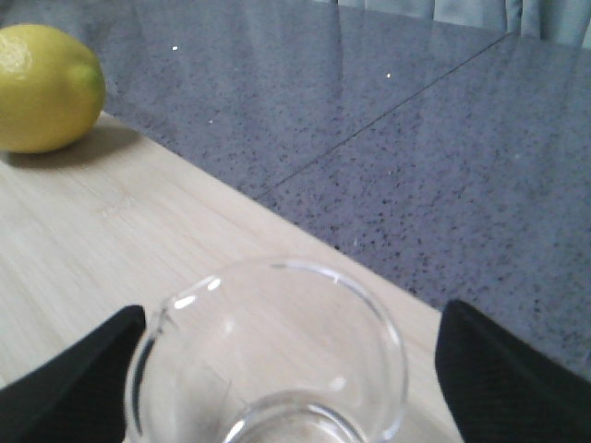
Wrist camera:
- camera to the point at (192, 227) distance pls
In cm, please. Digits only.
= 20
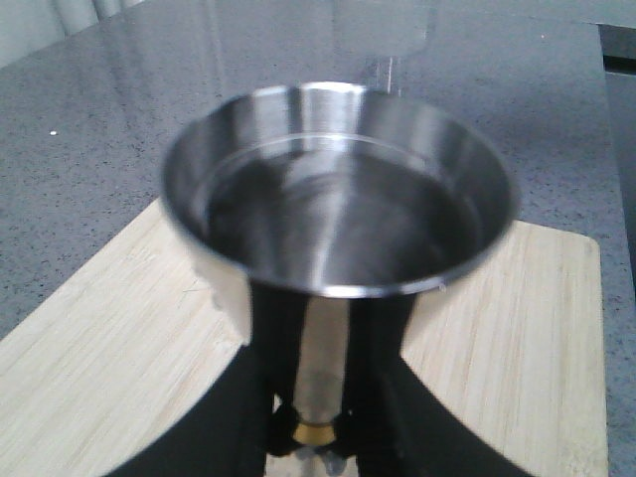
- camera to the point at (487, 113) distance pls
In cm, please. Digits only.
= 47
